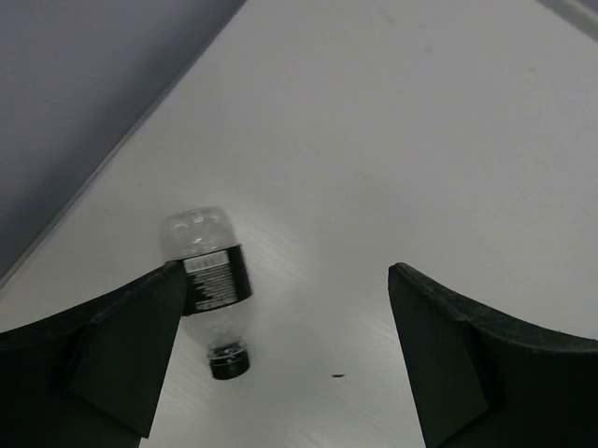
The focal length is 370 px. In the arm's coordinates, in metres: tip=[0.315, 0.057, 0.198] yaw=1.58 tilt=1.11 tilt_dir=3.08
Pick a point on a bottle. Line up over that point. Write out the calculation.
Bottle: pixel (198, 237)
Where the gripper would land: (268, 291)
Error right in the picture ≈ -0.055 m
Error up in the picture ≈ 0.038 m
Picture right, in the arm's axes = (cos(yaw), sin(yaw)) = (cos(1.58), sin(1.58)) = (-0.009, 1.000)
Picture up, in the arm's axes = (-sin(yaw), cos(yaw)) = (-1.000, -0.009)
Move = error right × picture right + error up × picture up = -0.055 × (-0.009, 1.000) + 0.038 × (-1.000, -0.009) = (-0.038, -0.055) m
Target = tip + move = (0.315, 0.057) + (-0.038, -0.055) = (0.277, 0.002) m
Distance to move = √((-0.038)² + (-0.055)²) = 0.067 m
Already lined up (within 0.02 m)? 0.067 ≥ 0.02, so no
